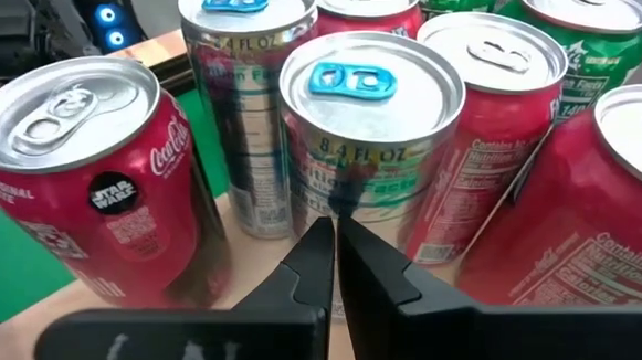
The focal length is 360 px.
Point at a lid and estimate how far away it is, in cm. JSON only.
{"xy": [369, 84], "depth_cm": 10.4}
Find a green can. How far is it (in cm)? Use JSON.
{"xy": [595, 16], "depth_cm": 14.8}
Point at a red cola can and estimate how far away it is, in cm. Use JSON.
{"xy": [82, 141], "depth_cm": 10.4}
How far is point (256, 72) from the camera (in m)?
0.129
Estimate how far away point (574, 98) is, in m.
0.158
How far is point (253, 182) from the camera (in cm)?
17.7
